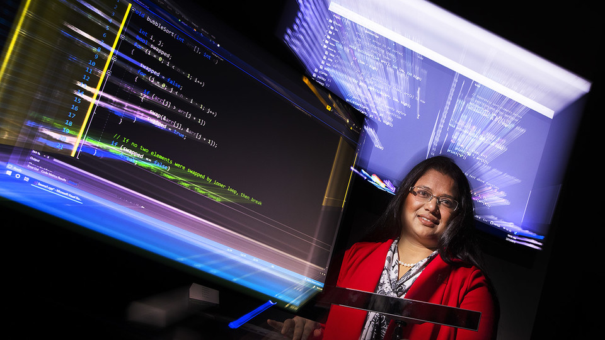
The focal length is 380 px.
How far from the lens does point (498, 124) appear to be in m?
1.50

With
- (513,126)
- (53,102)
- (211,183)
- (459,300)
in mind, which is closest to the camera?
(53,102)

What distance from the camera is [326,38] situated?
1294 millimetres

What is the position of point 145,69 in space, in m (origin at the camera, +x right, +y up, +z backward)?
(-0.31, 0.20, -0.75)

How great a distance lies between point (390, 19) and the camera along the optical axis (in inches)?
53.2

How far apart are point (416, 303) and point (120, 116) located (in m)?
1.01

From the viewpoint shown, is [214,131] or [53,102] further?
[214,131]

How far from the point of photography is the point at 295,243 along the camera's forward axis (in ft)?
3.47

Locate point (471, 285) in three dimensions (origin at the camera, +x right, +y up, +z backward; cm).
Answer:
(58, -40, -131)

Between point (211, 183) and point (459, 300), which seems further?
point (459, 300)

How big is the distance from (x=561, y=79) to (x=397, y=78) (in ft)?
2.56

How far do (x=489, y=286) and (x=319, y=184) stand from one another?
75 cm

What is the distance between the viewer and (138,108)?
2.44ft

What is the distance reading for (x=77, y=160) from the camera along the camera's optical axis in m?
0.69

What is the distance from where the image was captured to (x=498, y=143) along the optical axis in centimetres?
150

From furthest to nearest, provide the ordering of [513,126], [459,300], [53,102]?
1. [513,126]
2. [459,300]
3. [53,102]

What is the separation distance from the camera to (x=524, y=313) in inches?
59.2

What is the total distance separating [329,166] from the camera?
1127 millimetres

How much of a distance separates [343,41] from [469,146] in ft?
2.06

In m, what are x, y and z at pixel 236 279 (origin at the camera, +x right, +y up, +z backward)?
(-0.16, -0.27, -0.93)

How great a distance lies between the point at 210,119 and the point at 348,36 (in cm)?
67

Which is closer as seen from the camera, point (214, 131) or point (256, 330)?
point (214, 131)

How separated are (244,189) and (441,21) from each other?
1028mm
